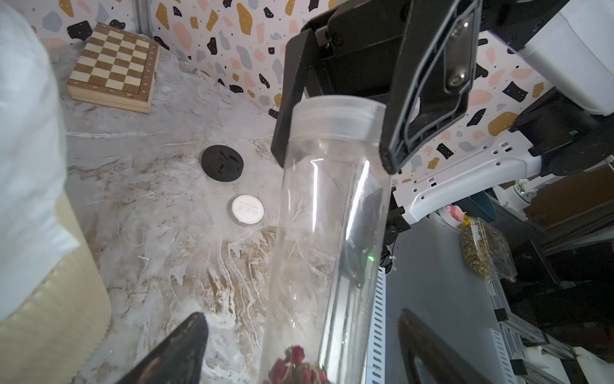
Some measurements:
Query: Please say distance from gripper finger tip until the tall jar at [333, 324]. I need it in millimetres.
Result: I estimate 13 millimetres.
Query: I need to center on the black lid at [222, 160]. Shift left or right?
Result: Left, that's it.
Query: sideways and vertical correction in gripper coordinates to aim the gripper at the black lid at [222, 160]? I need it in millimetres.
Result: To line the gripper up with the black lid at [222, 160] in its own frame, it should move 175 millimetres left and 53 millimetres down.
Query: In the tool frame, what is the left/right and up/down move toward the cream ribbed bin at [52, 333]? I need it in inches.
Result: It's 7.3 inches left and 2.6 inches down in the gripper's frame.
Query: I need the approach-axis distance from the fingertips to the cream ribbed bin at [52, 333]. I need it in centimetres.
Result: Around 3.8 centimetres to go.
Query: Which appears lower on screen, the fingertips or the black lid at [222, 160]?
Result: In the photo, the fingertips appear lower than the black lid at [222, 160].
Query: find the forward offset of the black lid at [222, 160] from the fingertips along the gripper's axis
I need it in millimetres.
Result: Close to 393 millimetres.
